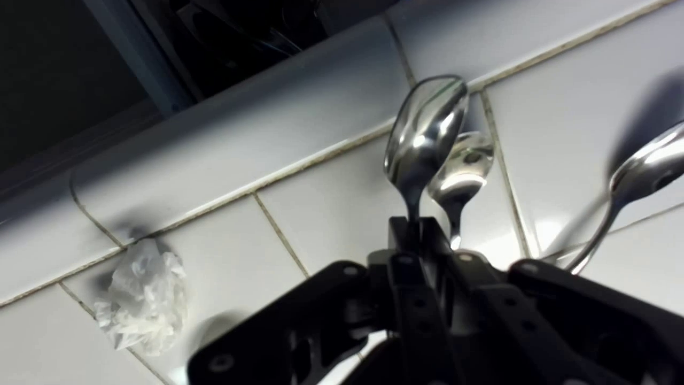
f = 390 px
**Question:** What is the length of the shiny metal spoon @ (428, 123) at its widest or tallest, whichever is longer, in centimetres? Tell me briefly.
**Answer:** Around 4.7 cm, longest side.

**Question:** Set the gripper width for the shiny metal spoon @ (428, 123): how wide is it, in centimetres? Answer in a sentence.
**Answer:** I'd estimate 2.3 cm.

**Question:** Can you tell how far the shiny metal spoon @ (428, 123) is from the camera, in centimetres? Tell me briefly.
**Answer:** 14.5 cm or so.

